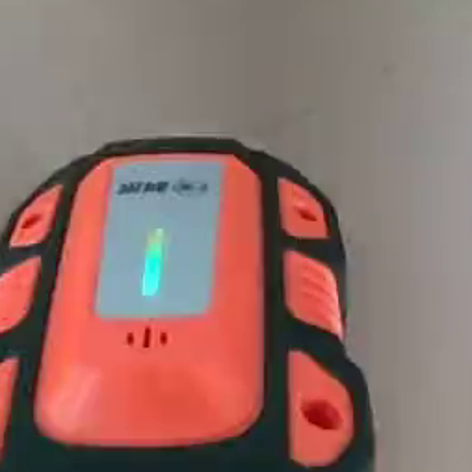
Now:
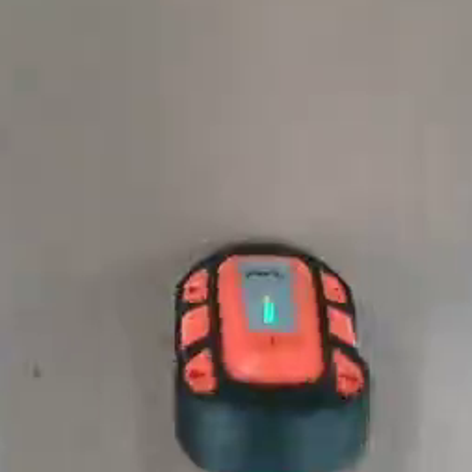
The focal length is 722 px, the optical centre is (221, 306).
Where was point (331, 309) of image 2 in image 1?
moved
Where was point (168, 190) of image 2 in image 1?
out of view
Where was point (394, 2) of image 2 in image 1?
out of view
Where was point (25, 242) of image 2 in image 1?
out of view
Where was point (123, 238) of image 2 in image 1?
out of view
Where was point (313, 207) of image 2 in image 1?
out of view
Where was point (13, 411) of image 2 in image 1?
[261, 3]
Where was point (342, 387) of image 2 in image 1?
moved
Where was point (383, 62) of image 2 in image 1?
out of view
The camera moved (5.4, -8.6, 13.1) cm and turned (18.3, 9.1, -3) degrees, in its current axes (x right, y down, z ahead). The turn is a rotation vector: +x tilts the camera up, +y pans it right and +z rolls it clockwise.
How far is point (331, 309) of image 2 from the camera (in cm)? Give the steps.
In image 1: it moved, so can't triangulate
Depth by eye: about 28.2 cm
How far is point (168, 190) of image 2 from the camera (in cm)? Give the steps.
In image 1: out of view, so can't triangulate
Depth by eye: about 31.3 cm
